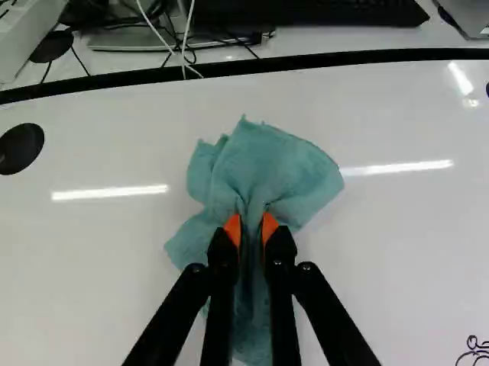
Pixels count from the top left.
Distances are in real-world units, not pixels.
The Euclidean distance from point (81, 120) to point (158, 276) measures 10.8 inches.
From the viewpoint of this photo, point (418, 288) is 8.4 inches away.
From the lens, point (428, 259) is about 8.8 inches away.
